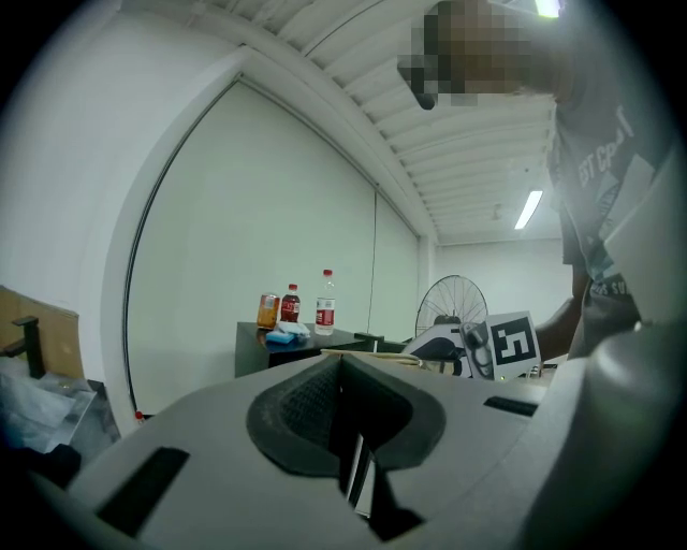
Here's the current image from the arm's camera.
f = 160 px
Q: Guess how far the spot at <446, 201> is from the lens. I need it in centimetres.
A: 241.2 cm
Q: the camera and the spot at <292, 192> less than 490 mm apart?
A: No
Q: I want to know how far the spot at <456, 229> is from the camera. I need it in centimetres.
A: 324.5 cm
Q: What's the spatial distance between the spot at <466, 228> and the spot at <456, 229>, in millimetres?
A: 224 mm
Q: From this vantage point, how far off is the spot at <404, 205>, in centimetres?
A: 229.5 cm
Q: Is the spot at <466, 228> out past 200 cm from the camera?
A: Yes
